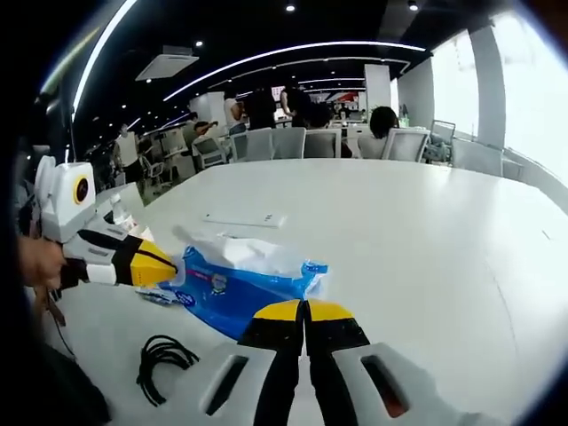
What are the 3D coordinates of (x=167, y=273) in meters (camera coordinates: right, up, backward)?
(-0.134, -0.058, -0.151)

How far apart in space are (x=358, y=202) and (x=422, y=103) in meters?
3.809

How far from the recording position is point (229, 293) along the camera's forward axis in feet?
0.502

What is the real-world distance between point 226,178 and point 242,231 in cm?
51.4

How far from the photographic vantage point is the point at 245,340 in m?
0.071

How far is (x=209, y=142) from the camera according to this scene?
273.4 centimetres

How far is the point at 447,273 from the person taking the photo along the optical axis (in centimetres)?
24.2

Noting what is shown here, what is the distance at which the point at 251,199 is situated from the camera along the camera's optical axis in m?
0.588

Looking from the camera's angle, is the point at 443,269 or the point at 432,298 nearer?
the point at 432,298

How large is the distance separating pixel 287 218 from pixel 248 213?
0.119 metres

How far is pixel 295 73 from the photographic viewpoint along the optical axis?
14.212ft

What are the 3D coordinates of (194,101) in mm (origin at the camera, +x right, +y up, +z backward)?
(-3041, 3405, -4128)

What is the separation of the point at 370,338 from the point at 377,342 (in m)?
0.011

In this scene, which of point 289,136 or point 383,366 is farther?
point 289,136

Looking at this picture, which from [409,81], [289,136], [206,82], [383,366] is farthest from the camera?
[206,82]

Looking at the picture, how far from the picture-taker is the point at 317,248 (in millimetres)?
350

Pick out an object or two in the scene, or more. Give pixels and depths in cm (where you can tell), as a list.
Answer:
- crumpled blue plastic tissue pack (237, 286): 15.1 cm
- coiled black cable (162, 360)
- long white power strip (244, 219): 47.4 cm

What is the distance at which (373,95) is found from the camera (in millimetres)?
3960
